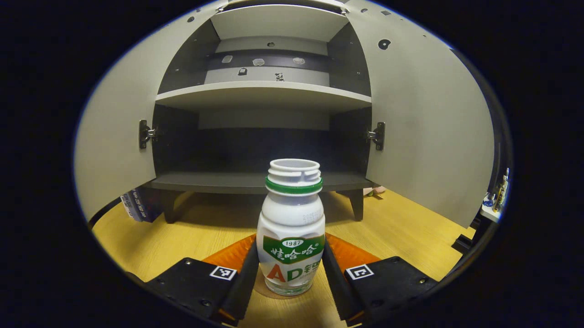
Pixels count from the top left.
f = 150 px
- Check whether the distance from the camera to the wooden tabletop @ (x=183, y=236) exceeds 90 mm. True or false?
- true
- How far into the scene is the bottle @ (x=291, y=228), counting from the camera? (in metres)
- 0.091 m
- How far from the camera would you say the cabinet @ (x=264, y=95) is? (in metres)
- 0.271 m
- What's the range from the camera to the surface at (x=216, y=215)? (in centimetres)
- 32.3 cm
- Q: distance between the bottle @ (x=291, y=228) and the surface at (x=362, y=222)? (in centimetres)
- 32.4 cm
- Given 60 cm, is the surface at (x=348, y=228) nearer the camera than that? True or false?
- true
